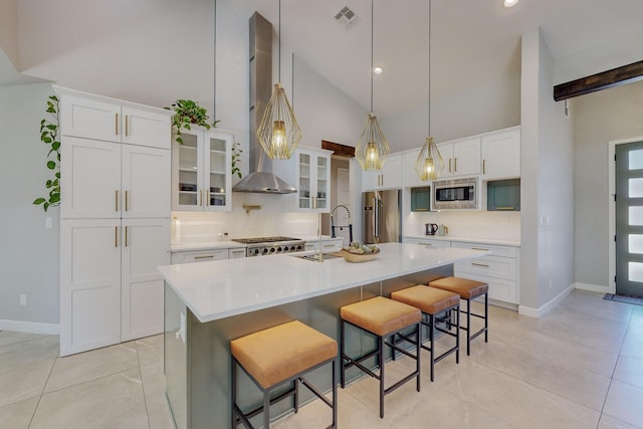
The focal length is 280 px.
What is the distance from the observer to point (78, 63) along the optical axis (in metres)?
3.14

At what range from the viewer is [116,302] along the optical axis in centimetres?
287

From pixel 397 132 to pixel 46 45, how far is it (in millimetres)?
5424

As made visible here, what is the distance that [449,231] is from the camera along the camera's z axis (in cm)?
513

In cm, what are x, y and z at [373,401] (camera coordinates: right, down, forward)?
(37, 134, 200)

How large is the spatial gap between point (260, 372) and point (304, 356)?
0.76 ft

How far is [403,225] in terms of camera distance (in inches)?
211

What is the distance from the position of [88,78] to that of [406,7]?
12.9ft

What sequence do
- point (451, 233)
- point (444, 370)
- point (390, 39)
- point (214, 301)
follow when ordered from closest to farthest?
point (214, 301), point (444, 370), point (390, 39), point (451, 233)

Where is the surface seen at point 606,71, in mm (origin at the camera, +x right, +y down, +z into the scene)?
(3543, -1775, 3467)

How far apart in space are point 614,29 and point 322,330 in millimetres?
4809

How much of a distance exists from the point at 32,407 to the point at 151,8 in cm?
435

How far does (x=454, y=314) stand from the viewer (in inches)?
126

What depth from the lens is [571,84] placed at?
12.4 ft

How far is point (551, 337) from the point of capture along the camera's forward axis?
120 inches

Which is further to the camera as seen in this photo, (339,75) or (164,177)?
(339,75)

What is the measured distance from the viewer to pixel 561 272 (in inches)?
170

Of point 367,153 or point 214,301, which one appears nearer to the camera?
point 214,301

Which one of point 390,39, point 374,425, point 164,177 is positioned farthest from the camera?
point 390,39

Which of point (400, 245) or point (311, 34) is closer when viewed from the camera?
point (400, 245)

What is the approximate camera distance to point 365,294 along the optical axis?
232 cm

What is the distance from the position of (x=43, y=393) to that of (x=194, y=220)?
229 cm

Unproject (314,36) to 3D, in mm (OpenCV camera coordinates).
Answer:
(-104, -2841, 4453)
